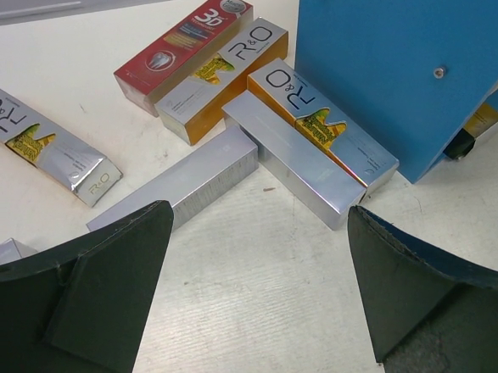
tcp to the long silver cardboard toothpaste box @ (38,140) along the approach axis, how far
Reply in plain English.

The axial distance from the jaws to the long silver cardboard toothpaste box @ (38,140) is 15.5 cm.

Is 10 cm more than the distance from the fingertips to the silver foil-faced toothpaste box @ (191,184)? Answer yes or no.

no

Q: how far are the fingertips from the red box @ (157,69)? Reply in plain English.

The red box @ (157,69) sits 30.0 cm from the gripper's fingertips.

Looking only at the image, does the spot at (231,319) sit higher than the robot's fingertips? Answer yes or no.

No.

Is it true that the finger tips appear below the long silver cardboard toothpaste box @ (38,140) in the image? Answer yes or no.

Yes.

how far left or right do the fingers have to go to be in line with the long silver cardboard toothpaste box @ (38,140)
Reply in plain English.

Laterally, the long silver cardboard toothpaste box @ (38,140) lies away from the gripper tips by 23.4 cm left.

